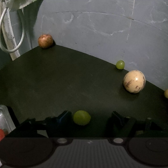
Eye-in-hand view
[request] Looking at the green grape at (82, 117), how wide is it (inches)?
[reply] 1.2in
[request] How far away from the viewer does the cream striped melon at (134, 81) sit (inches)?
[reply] 6.9in
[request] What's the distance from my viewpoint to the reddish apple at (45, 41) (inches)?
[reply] 12.0in
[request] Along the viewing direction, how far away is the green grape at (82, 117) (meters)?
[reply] 0.143m
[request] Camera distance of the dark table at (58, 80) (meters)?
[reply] 0.222m
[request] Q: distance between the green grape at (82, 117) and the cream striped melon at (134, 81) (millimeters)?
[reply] 121mm
